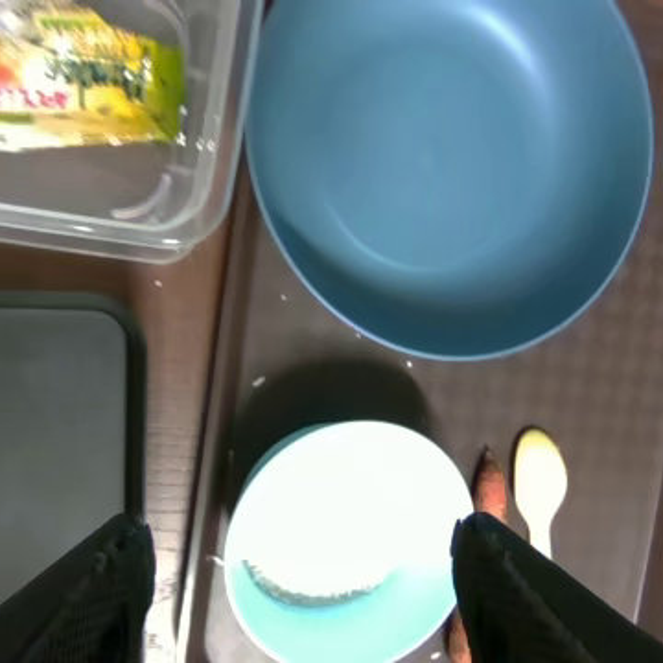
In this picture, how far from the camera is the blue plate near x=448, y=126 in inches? 12.4 inches
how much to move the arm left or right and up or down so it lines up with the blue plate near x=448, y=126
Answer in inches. right by 3.1 inches, then up by 1.2 inches
